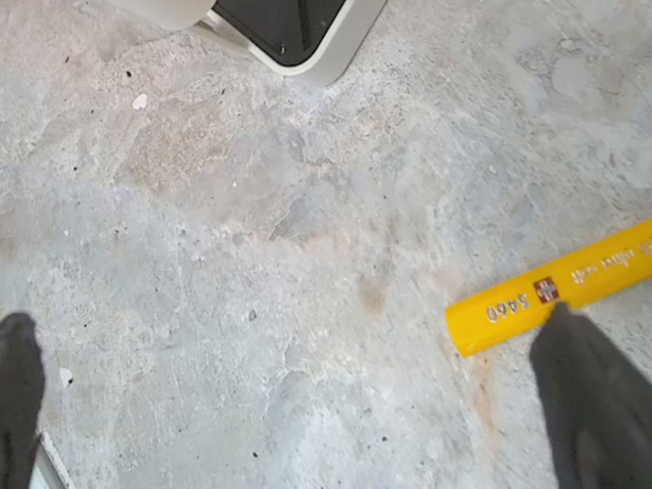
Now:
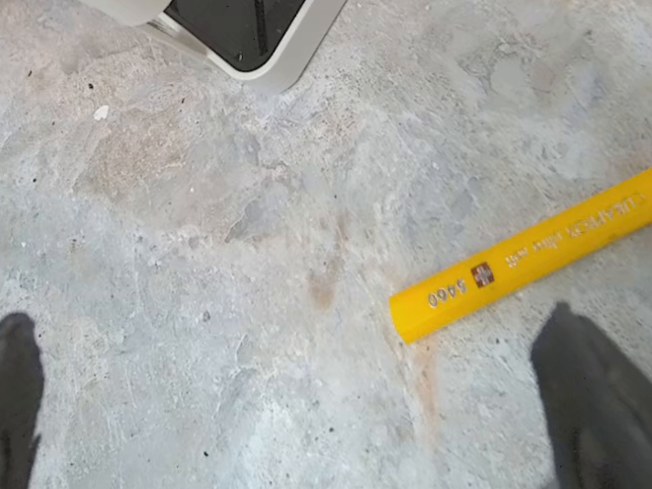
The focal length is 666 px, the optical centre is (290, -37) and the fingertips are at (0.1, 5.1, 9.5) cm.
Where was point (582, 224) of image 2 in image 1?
out of view
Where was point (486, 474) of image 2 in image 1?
out of view
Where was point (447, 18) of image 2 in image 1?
[503, 10]
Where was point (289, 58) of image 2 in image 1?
[334, 52]
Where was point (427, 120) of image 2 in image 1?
[482, 119]
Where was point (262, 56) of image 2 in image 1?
[305, 50]
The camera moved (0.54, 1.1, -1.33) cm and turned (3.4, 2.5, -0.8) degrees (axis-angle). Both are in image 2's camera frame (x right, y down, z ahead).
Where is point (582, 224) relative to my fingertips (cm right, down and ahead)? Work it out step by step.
Match in image 1: out of view, so can't triangulate
Depth ~ 19.2 cm
Right of the camera ~ 8.4 cm
Down from the camera ~ 7.0 cm
Offset = (right, down, depth) - fingertips = (8.4, 7.0, 19.2) - (0.1, 5.1, 9.5) = (8.3, 1.9, 9.7) cm
Would closing now pinch that exact spot? no
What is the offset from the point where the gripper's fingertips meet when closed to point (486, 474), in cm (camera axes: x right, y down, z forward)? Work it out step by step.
Match in image 1: out of view, so can't triangulate
Depth ~ 19.0 cm
Right of the camera ~ 5.6 cm
Down from the camera ~ 13.6 cm
Offset = (right, down, depth) - fingertips = (5.6, 13.6, 19.0) - (0.1, 5.1, 9.5) = (5.5, 8.5, 9.5) cm
Would closing now pinch that exact spot? no
